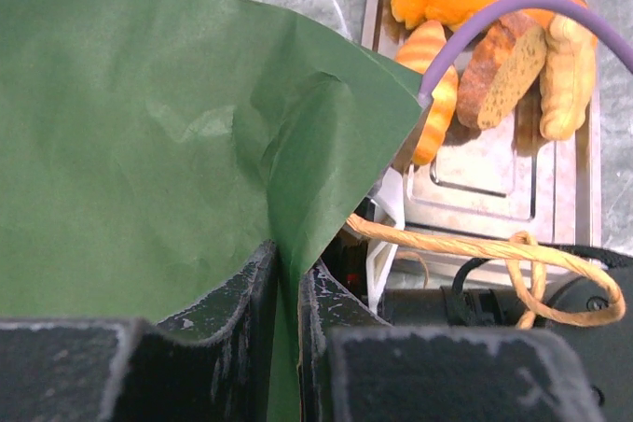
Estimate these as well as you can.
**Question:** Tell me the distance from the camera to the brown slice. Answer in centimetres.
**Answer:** 34.8cm

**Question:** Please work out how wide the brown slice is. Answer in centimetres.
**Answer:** 10.6cm

